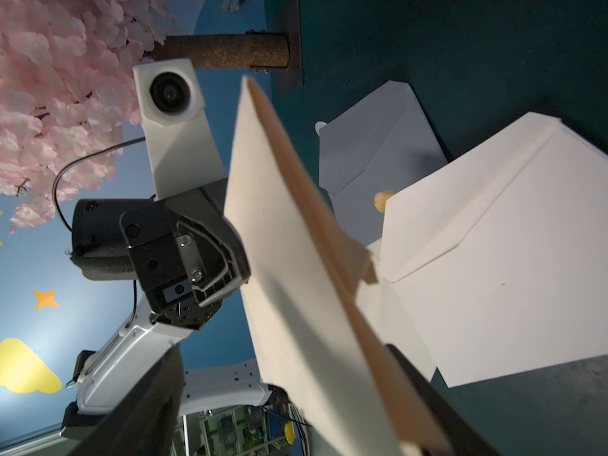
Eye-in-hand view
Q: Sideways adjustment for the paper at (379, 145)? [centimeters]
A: 12.0 cm to the right
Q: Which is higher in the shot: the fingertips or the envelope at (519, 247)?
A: The envelope at (519, 247)
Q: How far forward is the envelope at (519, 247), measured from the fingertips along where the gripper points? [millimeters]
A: 99 mm
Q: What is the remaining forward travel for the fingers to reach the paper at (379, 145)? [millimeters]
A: 253 mm
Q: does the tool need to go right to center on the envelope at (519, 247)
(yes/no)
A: Yes
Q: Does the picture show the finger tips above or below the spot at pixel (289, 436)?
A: Above
